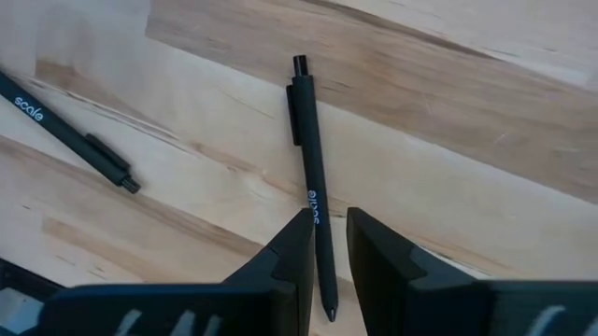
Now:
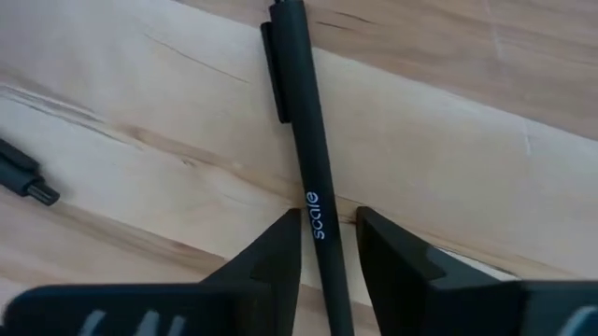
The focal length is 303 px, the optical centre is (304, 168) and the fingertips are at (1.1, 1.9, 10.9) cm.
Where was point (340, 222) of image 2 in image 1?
[330, 215]
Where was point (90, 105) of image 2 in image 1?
[171, 128]
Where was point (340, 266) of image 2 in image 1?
[329, 244]
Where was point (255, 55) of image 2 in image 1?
[281, 103]
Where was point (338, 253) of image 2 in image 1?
[328, 237]
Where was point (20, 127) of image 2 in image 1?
[122, 140]
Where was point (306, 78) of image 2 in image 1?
[312, 119]
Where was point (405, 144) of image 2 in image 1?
[375, 162]
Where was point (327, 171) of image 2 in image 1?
[323, 177]
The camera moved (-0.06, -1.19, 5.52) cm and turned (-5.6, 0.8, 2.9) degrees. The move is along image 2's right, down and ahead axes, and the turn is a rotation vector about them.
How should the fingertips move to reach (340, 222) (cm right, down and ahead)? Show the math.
In image 1: (330, 215)
Lens distortion: small
Corrected for the turn = (330, 215) rotated by (5.6, -0.8, -2.9) degrees = (327, 184)
Shift in y = 184 - 222 = -38 px
Pixels from centre = 184 - 168 = 16 px
Depth = (focal length * move down - pixels from centre * move ahead) / shift = (303 * (-1.19) - 16 * 5.52) / (-38) = (-360.57 - 88.32) / (-38) = -448.89 / (-38) = 11.8 cm
Right of the camera = (x - centre x) * depth / focal length = (340 - 304) * 11.8 / 303 = 1.4 cm
Down from the camera = (y - centre y) * depth / focal length = (222 - 168) * 11.8 / 303 = 2.1 cm
Offset = (right, down, depth) - fingertips = (1.4, 2.1, 11.8) - (1.1, 1.9, 10.9) = (0.3, 0.2, 0.9) cm
Between the fingers? maybe
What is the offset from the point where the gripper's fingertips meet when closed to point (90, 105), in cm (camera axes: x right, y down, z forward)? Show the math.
In image 1: (171, 128)
Lens distortion: small
Corrected for the turn = (171, 128) rotated by (5.6, -0.8, -2.9) degrees = (161, 104)
Shift in x = 161 - 90 = 71 px
Pixels from centre = 161 - 304 = -143 px
Depth = (focal length * move right - pixels from centre * move ahead) / shift = (303 * (-0.06) - (-143) * 5.52) / 71 = (-18.18 - (-789.36)) / 71 = 771.18 / 71 = 10.9 cm
Right of the camera = (x - centre x) * depth / focal length = (90 - 304) * 10.9 / 303 = -7.7 cm
Down from the camera = (y - centre y) * depth / focal length = (105 - 168) * 10.9 / 303 = -2.3 cm
Offset = (right, down, depth) - fingertips = (-7.7, -2.3, 10.9) - (1.1, 1.9, 10.9) = (-8.8, -4.2, 0.0) cm
Between the fingers? no
